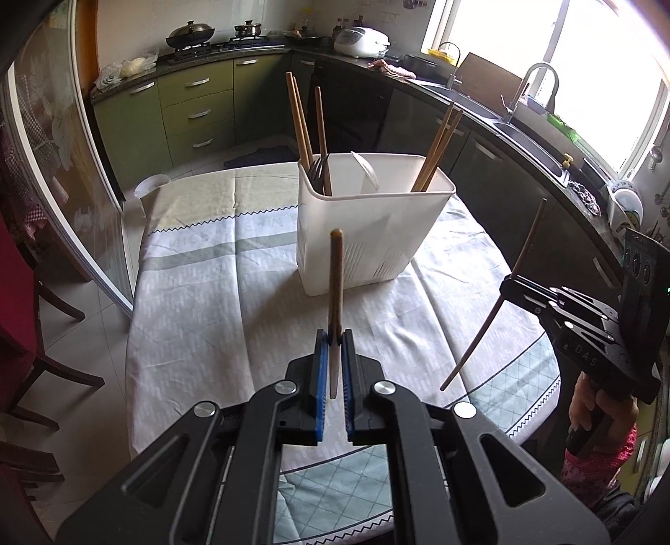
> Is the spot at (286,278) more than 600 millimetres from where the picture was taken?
No.
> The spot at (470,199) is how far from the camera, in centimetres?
89.4
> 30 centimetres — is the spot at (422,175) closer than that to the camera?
Yes.
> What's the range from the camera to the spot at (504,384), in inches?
10.9
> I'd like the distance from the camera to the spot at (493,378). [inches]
11.1
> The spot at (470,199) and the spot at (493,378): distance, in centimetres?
82.5
